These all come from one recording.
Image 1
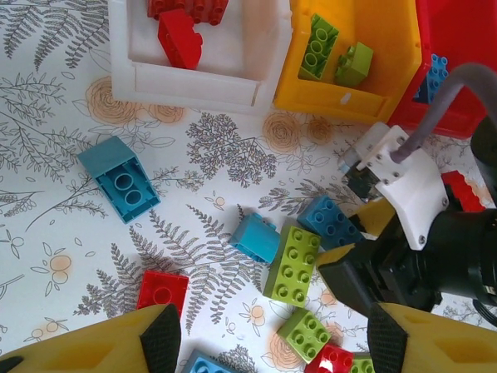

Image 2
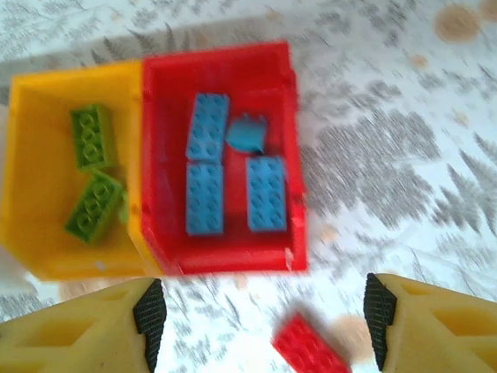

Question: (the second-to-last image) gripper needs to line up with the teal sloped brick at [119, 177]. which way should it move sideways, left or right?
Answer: left

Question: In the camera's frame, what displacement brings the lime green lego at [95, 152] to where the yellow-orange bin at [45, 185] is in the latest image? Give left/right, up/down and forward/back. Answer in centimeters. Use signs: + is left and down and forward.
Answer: [3.8, 3.0, -1.9]

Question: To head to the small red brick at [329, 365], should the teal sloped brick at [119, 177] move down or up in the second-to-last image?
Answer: down

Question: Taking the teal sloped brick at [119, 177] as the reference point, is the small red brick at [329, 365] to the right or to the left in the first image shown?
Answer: right

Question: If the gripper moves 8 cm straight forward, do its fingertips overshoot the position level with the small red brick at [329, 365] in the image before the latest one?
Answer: nope

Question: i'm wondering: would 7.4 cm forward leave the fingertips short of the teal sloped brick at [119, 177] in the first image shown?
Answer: yep

